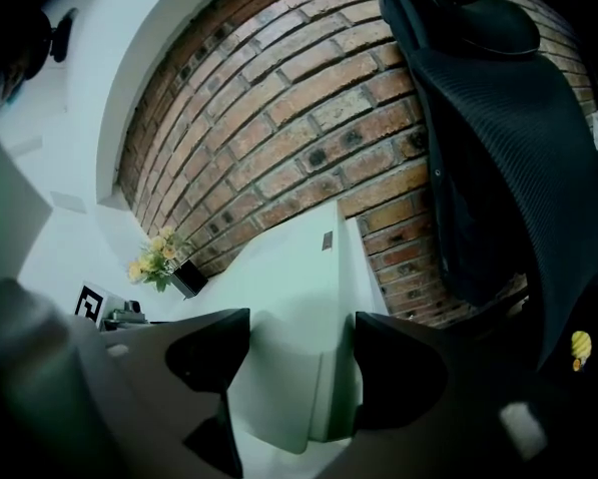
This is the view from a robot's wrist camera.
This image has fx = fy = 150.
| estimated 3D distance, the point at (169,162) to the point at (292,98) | 0.414 meters |
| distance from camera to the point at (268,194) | 0.341 meters |
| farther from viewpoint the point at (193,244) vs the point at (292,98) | the point at (193,244) |
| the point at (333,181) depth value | 0.294 meters |
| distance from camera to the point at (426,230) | 0.289 meters |
